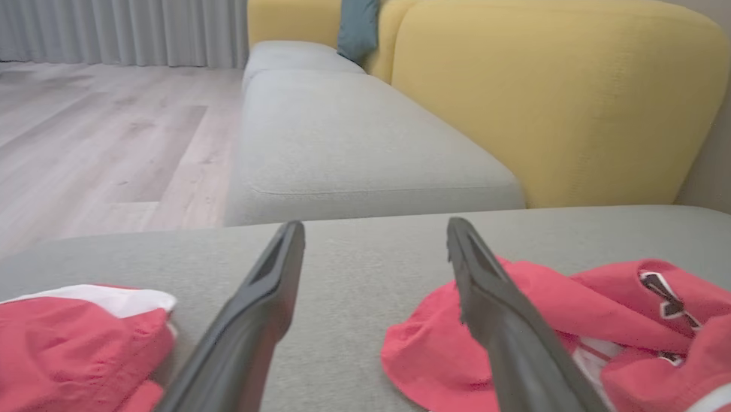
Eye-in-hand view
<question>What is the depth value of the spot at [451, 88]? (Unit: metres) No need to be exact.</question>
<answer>Approximately 1.09 m</answer>
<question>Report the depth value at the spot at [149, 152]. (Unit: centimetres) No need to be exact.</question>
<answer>Approximately 154 cm</answer>
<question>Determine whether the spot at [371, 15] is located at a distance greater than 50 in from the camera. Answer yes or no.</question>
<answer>Yes</answer>
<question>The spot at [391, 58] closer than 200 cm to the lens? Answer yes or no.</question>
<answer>Yes</answer>
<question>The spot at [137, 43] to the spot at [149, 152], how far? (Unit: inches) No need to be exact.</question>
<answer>Approximately 91 in</answer>
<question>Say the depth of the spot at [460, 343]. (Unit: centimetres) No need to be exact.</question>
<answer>Approximately 25 cm</answer>
